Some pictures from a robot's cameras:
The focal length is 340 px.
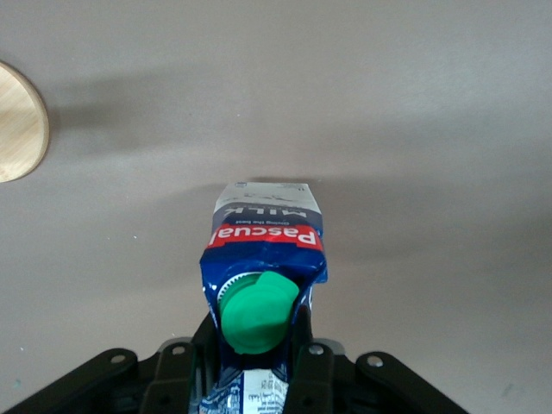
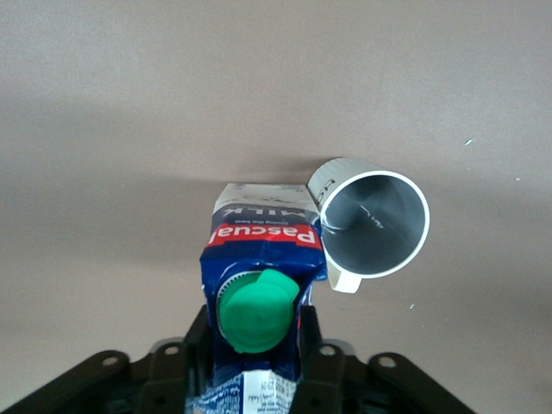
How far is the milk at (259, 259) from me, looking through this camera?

Close to 144 mm.

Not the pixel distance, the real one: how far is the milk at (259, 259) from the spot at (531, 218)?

Straight line: 341 mm.

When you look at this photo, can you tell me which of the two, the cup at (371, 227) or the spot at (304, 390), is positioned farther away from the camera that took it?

The cup at (371, 227), by depth.

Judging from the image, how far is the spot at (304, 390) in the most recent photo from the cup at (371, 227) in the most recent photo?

~245 mm

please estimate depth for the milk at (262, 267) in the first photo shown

141 mm, roughly.

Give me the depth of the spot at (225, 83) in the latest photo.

Maybe 297 mm.

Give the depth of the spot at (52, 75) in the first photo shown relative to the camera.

Roughly 331 mm from the viewpoint.

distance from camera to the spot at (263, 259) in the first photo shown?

Somewhere near 141 mm.

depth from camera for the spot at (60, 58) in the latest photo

That's 286 mm.

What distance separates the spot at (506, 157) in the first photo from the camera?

360 mm or so.

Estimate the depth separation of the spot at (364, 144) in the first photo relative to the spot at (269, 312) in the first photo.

Estimated 218 mm.

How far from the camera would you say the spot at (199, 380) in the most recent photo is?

Maybe 126 mm.

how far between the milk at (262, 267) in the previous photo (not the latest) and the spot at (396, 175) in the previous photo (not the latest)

Straight line: 266 mm.

